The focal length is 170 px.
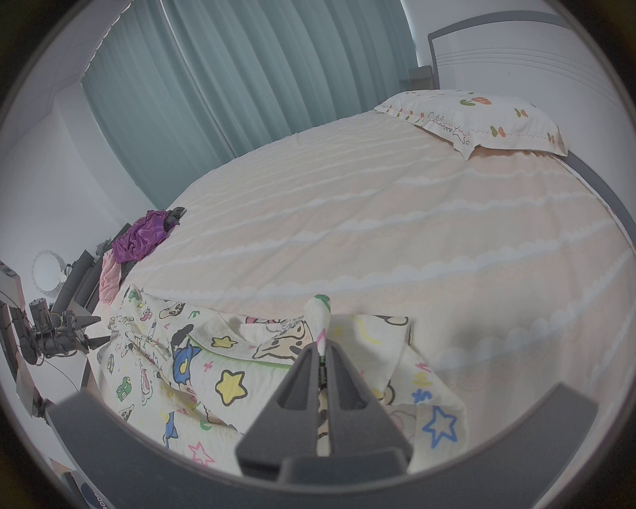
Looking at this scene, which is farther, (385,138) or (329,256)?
(385,138)

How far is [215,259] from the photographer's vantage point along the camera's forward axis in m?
0.262

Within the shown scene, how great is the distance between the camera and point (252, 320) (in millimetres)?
156

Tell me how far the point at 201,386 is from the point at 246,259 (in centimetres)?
17.2

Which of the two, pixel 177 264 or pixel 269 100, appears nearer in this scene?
pixel 177 264

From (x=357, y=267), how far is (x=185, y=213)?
755mm

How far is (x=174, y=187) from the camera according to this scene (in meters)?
1.612

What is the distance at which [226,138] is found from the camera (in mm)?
1237

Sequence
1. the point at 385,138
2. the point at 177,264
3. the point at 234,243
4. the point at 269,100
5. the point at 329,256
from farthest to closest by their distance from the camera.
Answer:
the point at 269,100 → the point at 385,138 → the point at 177,264 → the point at 234,243 → the point at 329,256

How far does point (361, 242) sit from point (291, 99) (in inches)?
56.52

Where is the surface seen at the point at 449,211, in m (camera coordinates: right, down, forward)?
(0.153, -0.051, 0.167)

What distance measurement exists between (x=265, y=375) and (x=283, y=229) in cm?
19.5

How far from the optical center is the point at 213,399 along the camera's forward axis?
0.079m

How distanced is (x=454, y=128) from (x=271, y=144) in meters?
1.048

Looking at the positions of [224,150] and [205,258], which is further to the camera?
[224,150]

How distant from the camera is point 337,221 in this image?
221mm

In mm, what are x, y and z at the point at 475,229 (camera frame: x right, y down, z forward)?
(167, -27, 142)

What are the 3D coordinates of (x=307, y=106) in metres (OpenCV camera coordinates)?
(-0.078, -1.121, 1.044)

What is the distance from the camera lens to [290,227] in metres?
0.246

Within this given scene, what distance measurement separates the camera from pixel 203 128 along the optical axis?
3.734 feet

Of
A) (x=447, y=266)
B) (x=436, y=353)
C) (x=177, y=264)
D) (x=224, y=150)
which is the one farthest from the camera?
(x=224, y=150)

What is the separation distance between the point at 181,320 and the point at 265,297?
5.08 inches

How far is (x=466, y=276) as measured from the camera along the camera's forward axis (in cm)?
11.9
